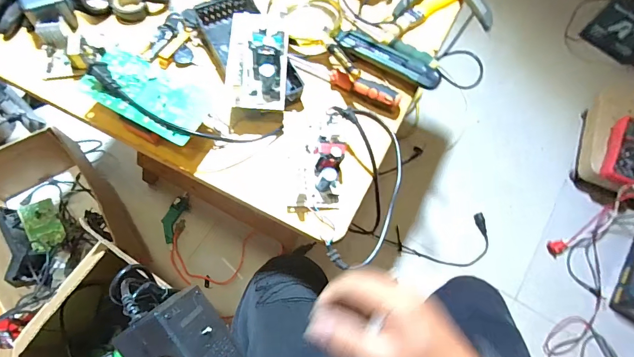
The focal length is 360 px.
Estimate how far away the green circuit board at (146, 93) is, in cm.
43.5
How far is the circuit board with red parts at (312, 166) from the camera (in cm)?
43.6
